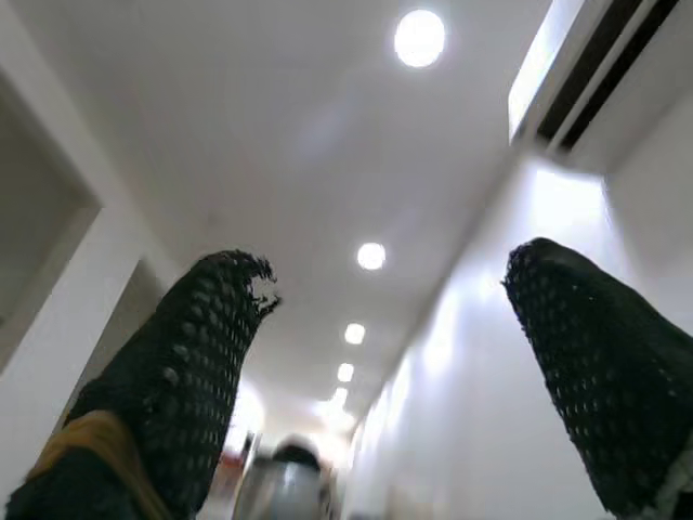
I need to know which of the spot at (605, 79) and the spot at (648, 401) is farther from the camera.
spot at (605, 79)
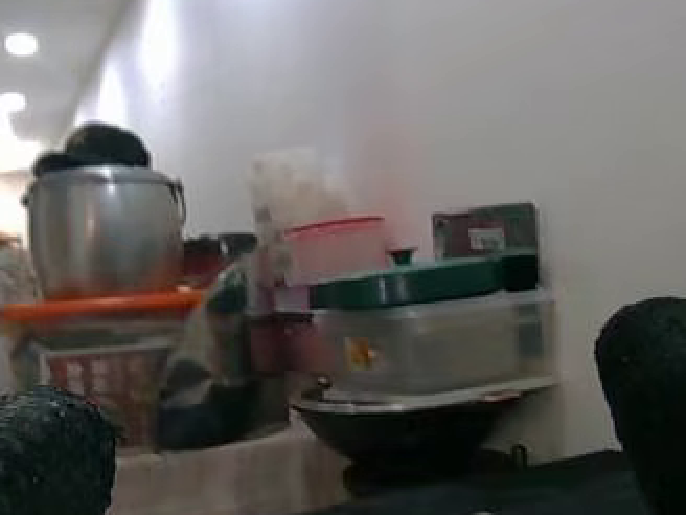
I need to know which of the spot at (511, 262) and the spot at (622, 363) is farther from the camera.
spot at (511, 262)
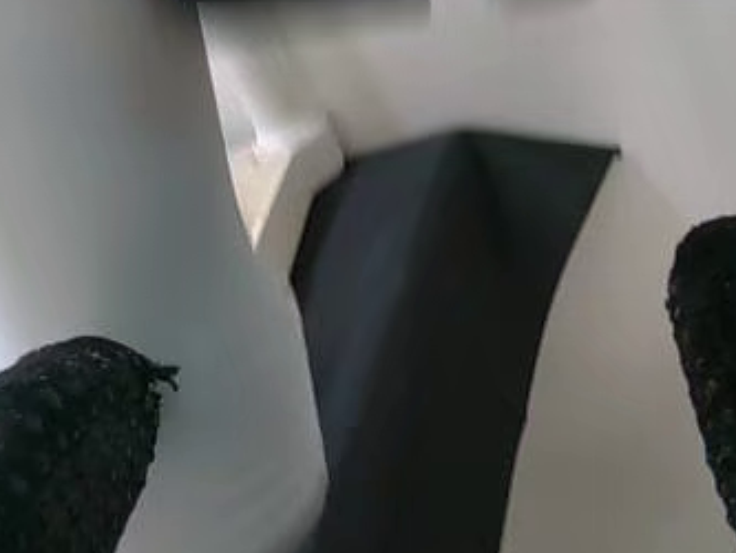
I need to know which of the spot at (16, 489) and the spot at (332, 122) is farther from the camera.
spot at (332, 122)
